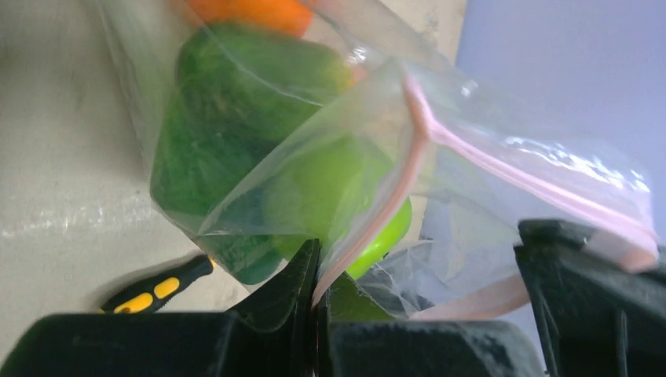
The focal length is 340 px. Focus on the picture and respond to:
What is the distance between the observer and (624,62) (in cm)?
59.2

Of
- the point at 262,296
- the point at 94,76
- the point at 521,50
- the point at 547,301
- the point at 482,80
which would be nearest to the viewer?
the point at 262,296

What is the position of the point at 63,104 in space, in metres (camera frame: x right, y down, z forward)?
(-0.187, -0.058, 0.228)

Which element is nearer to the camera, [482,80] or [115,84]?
[115,84]

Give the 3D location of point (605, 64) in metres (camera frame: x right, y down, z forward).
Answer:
(0.487, -0.228, 0.610)

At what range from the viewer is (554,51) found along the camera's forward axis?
656 millimetres

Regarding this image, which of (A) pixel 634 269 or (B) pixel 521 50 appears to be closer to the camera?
(A) pixel 634 269

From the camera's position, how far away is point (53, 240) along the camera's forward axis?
0.24 m

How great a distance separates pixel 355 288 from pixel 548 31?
0.78 meters

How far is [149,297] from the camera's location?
0.934 feet

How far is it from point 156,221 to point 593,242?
1.015 feet

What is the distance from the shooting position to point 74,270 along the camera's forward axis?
0.847 ft

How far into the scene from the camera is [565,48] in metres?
0.64

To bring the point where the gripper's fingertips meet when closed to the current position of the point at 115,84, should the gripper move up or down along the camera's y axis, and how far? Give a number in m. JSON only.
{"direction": "up", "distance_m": 0.102}

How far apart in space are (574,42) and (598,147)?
0.670ft

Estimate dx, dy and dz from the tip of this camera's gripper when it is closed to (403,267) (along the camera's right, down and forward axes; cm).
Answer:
(14.7, 14.0, 56.9)

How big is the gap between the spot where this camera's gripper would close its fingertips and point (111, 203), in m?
0.21

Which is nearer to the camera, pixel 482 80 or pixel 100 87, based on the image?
pixel 100 87

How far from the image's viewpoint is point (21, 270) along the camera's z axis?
0.767ft

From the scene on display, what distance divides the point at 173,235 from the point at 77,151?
107 mm

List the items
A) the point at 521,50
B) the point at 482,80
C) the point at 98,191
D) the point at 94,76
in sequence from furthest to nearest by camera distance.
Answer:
the point at 482,80
the point at 521,50
the point at 98,191
the point at 94,76

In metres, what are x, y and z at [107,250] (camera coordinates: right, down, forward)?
(-0.187, 0.049, 0.274)

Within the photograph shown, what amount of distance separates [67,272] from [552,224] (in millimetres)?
316

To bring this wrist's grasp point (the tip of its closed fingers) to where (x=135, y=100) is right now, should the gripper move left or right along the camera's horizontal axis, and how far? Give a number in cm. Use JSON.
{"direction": "left", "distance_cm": 14.4}

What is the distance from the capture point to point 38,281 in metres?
0.24

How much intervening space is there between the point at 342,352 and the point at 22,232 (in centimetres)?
29.3

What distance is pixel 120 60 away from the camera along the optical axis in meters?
0.24
